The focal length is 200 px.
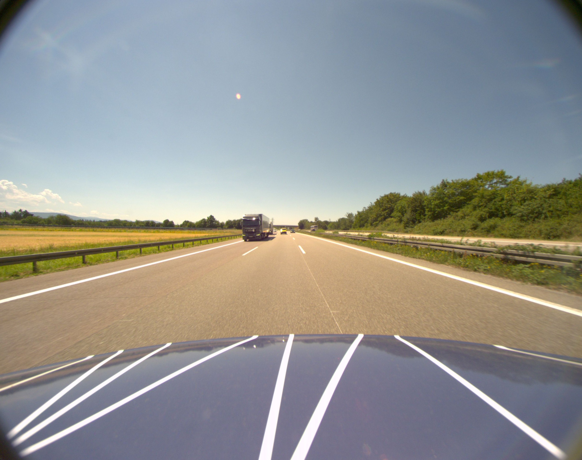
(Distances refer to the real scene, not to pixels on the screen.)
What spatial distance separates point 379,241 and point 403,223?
4003cm

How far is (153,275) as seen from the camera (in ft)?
26.2

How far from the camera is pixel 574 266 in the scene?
16.9 feet

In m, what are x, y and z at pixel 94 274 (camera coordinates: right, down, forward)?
(-8.18, 1.73, 8.44)

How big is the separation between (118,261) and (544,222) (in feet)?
137

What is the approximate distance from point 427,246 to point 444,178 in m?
43.3

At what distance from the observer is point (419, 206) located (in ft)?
156

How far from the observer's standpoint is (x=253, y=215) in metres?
28.7

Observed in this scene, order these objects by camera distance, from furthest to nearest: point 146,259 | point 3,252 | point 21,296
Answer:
point 3,252 > point 146,259 > point 21,296

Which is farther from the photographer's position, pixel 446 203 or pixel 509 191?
pixel 446 203

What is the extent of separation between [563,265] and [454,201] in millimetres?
44629

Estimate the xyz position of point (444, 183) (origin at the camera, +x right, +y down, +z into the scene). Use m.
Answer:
(32.90, -10.52, 44.06)

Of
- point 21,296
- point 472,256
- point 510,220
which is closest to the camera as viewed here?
point 21,296

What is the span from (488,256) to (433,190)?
45372 millimetres

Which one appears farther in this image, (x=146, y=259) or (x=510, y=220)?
(x=510, y=220)

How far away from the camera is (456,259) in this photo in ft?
28.6

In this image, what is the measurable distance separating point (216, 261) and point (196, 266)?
150cm

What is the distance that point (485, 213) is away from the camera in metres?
31.6

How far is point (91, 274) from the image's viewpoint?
27.5ft

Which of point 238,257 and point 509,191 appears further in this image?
point 509,191

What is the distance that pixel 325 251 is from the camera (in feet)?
48.4

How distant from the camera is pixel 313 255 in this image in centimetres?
1256

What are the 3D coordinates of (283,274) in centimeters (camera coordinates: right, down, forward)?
(-31, 155, 760)
